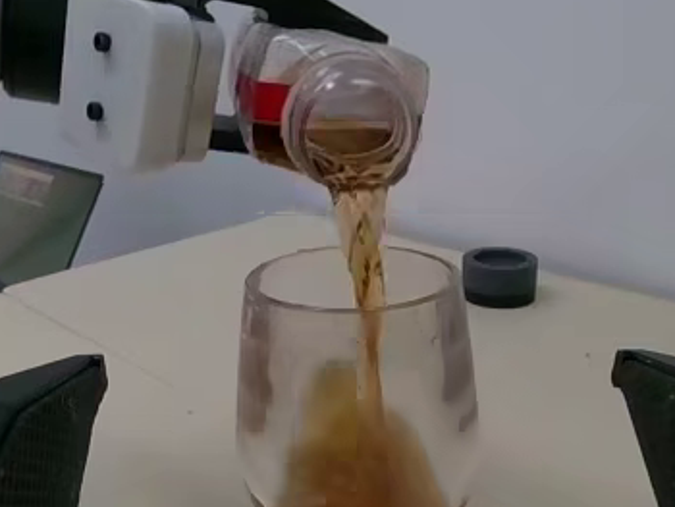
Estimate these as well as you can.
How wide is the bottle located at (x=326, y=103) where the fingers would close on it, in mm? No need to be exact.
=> About 41 mm
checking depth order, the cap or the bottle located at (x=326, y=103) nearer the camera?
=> The bottle
